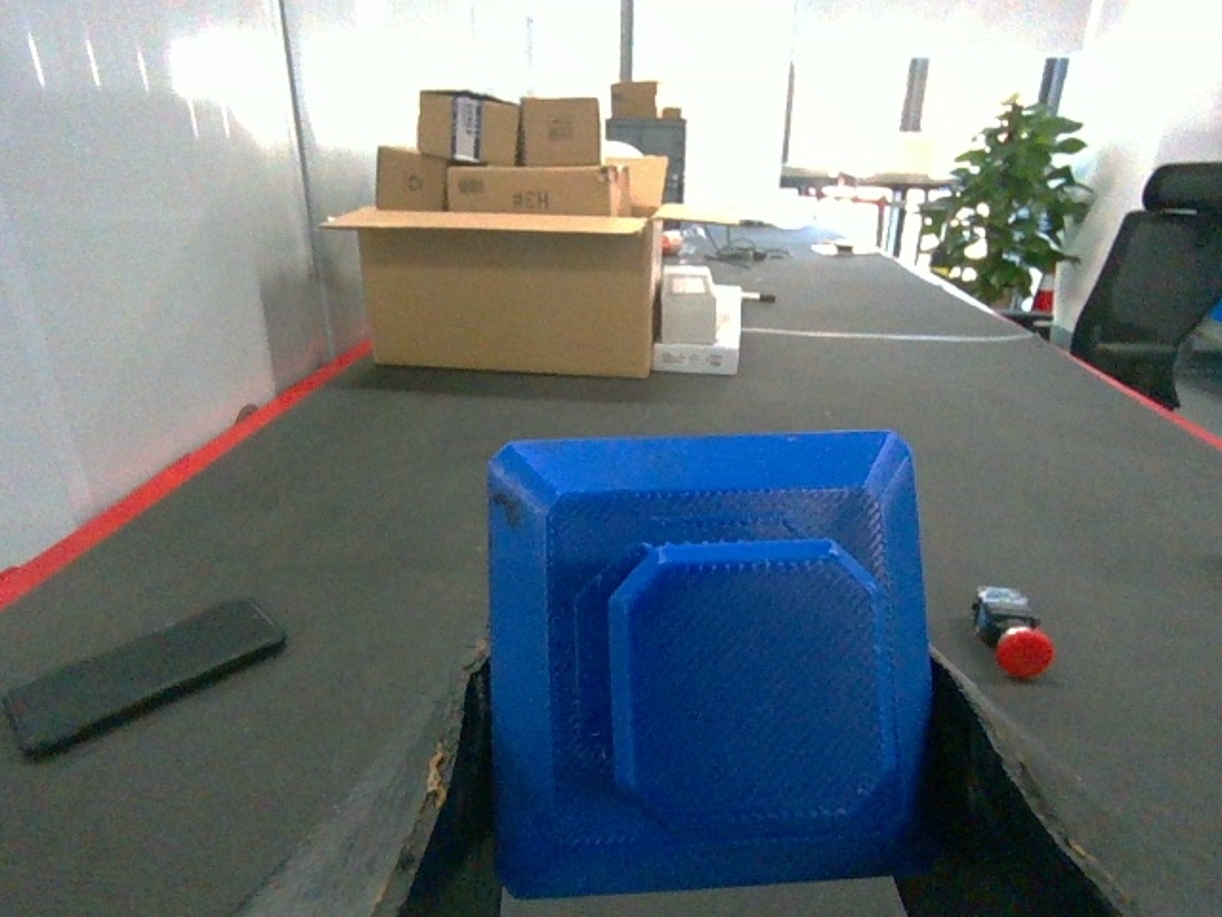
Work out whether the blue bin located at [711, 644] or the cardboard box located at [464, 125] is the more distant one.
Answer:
The cardboard box.
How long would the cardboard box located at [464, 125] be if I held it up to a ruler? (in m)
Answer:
0.156m.
